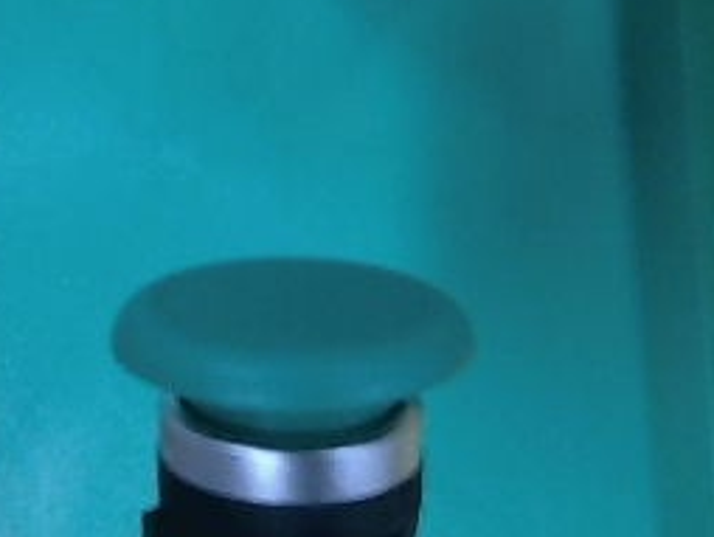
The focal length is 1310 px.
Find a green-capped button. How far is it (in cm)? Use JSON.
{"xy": [282, 350], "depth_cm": 13.8}
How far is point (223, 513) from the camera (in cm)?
13.7
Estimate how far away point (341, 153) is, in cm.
27.1
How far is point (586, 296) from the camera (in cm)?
26.6
